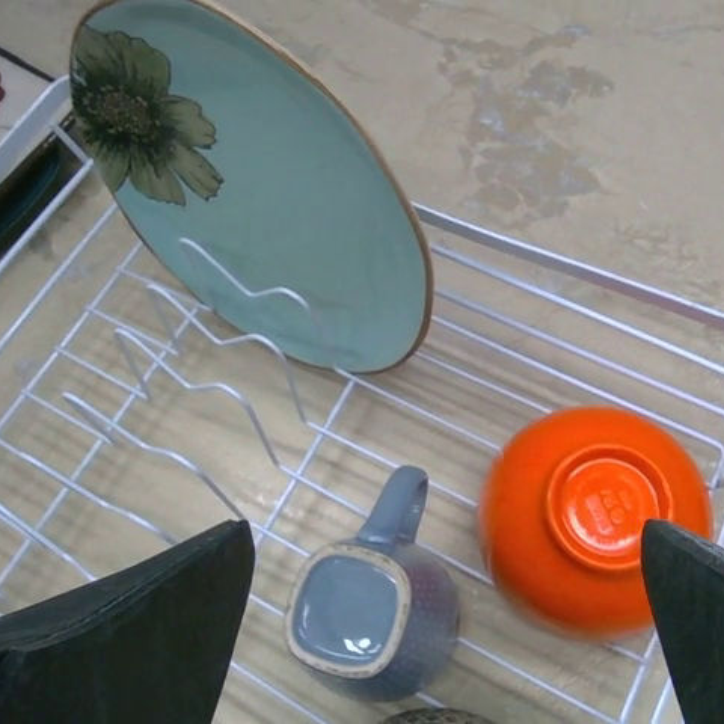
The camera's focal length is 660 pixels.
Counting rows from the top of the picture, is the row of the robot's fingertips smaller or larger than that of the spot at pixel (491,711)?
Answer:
smaller
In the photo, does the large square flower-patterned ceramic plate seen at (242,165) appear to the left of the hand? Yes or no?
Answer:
yes
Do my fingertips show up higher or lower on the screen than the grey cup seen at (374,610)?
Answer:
higher
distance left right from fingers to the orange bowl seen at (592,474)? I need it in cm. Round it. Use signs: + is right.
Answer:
6
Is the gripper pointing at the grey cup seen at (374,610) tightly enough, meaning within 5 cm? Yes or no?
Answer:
no
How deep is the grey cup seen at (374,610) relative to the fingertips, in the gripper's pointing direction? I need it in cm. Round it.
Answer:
3
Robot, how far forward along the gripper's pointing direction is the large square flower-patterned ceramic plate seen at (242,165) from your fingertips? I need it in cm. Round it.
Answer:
20
